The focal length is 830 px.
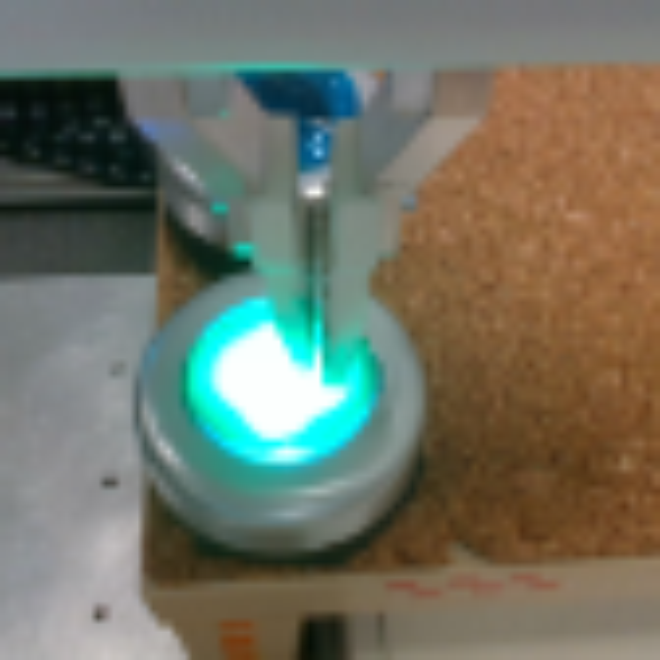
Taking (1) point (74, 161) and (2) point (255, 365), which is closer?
(2) point (255, 365)

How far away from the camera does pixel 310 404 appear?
7.25 inches

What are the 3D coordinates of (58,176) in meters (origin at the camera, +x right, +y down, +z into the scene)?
(-0.541, -0.300, 1.614)

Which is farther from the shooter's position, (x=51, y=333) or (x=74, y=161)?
(x=74, y=161)

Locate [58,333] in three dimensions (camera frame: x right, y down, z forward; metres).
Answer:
(-0.252, 0.002, 0.749)

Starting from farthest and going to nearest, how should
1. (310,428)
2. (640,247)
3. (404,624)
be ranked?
(404,624) → (640,247) → (310,428)

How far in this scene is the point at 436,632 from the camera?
0.305 meters

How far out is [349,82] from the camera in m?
0.231

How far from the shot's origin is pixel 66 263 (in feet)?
5.202

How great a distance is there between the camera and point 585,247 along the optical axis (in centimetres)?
25.9

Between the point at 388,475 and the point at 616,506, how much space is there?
0.227 feet

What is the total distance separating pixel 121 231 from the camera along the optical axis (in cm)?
162.1

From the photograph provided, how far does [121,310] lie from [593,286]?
583mm

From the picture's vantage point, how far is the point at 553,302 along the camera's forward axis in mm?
248

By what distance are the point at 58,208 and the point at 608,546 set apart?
1.590m

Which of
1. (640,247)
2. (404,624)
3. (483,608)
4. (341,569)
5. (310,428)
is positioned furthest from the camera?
(404,624)

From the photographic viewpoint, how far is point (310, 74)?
9.02 inches

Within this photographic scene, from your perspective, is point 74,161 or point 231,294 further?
point 74,161

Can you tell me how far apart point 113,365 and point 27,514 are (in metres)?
0.145

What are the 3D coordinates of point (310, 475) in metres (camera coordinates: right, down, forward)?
(-0.006, 0.031, 0.179)

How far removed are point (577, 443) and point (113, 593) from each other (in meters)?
0.504

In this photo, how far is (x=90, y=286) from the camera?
2.546ft

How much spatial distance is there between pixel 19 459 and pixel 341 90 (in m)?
0.557
